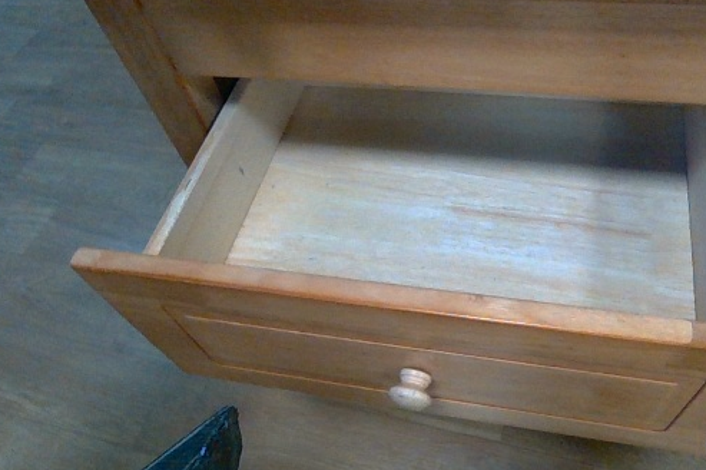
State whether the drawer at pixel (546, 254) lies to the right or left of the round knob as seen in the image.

Right.

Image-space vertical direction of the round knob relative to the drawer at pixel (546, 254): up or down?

Down.

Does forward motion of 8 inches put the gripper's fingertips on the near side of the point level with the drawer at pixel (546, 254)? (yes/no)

Yes.

